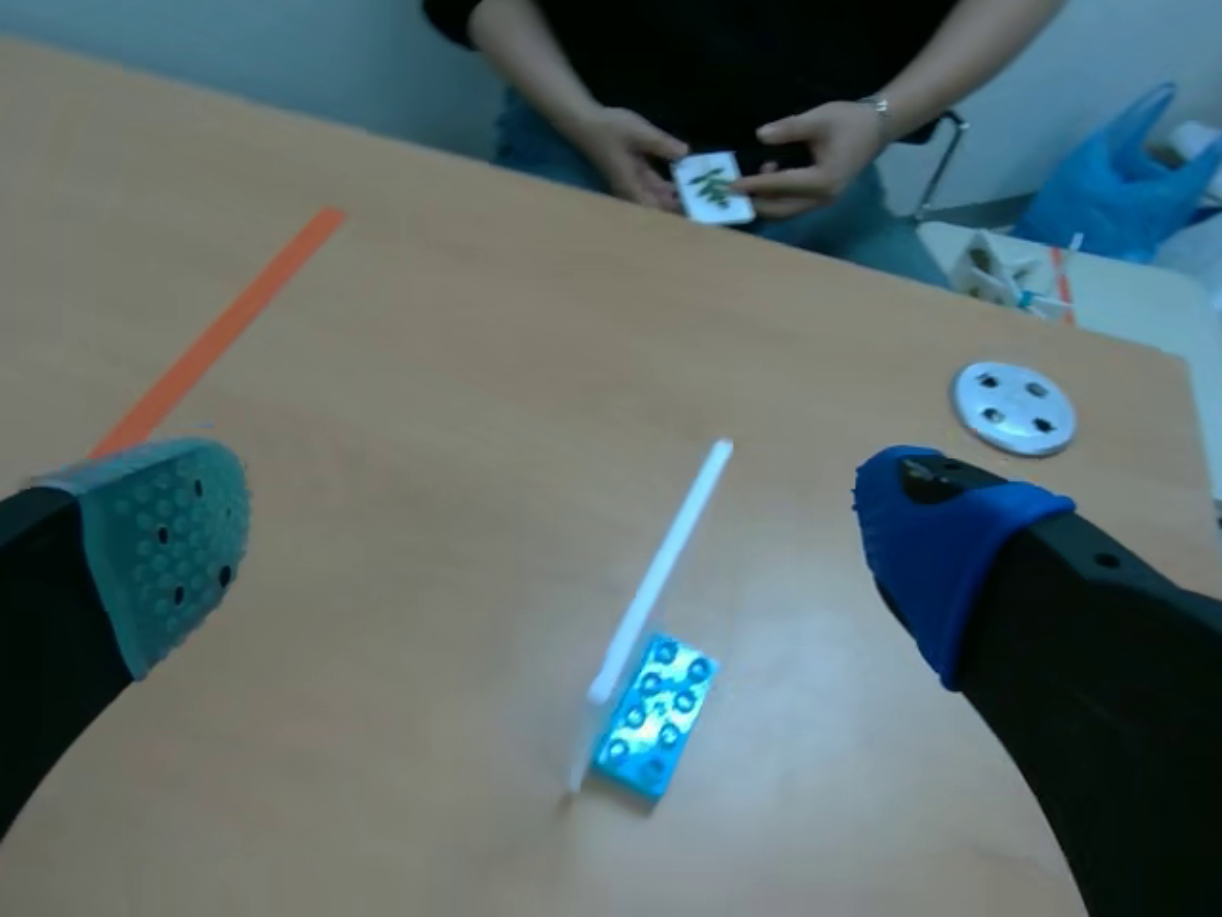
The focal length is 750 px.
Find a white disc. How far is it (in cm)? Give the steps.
Location: (1014, 404)
Opposite edges: (951, 393), (1075, 424)
Apparent size = sqrt((1075 - 951)^2 + (424 - 393)^2) = 128 px
Physical size ≈ 7.9 cm
Depth = focal length * physical size / apparent size = 750 * 7.9 / 128 = 46.3 cm
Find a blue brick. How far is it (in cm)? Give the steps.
Location: (653, 713)
Opposite edges: (623, 787), (686, 644)
Apparent size = sqrt((686 - 623)^2 + (787 - 644)^2) = 156 px
Physical size ≈ 6.8 cm
Depth = focal length * physical size / apparent size = 750 * 6.8 / 156 = 32.7 cm
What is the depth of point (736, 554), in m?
0.393
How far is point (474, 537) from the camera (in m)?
0.386
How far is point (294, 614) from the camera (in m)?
0.354
